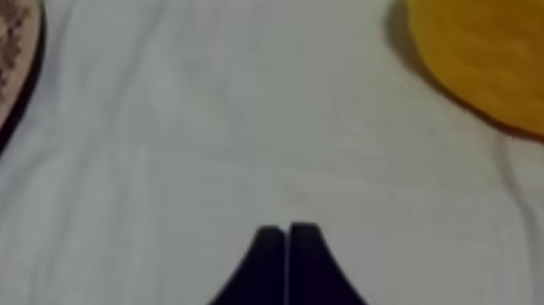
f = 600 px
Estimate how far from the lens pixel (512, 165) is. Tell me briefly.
Depth: 30.2 cm.
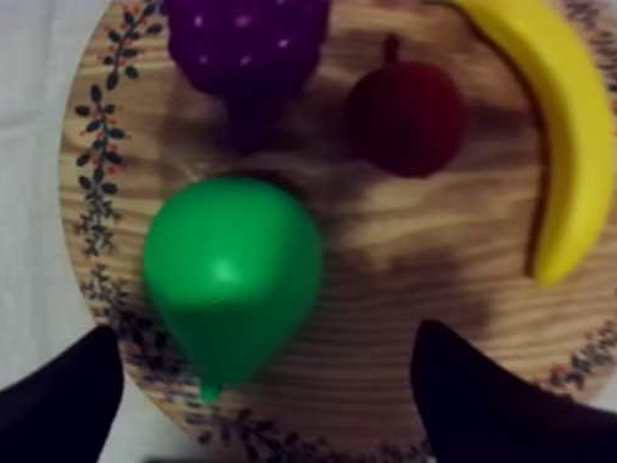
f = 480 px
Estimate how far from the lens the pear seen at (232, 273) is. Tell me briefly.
Depth: 14.4 cm.
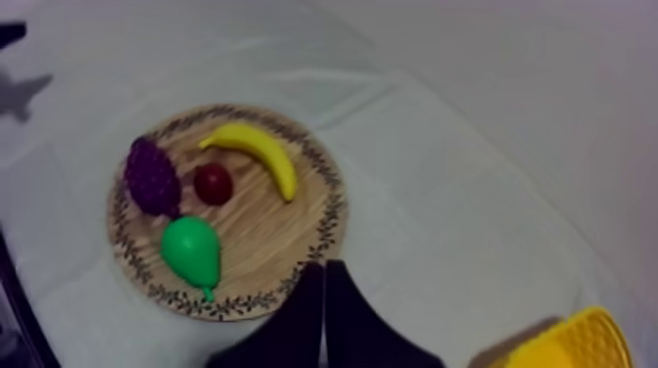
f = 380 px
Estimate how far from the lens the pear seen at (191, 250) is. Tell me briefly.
Depth: 35.8 cm.
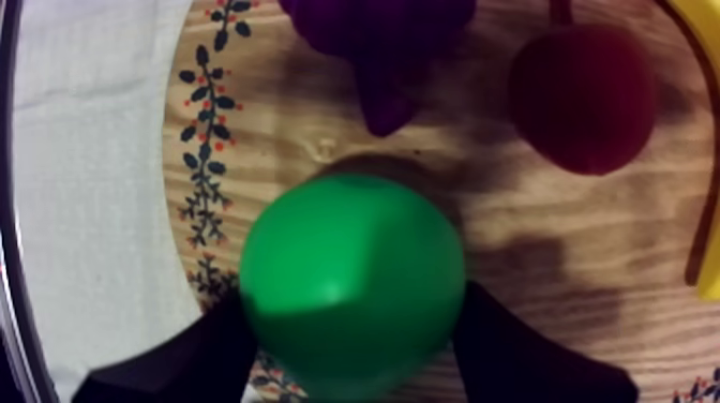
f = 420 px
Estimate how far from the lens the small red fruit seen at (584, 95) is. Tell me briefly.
Depth: 10.0 cm.
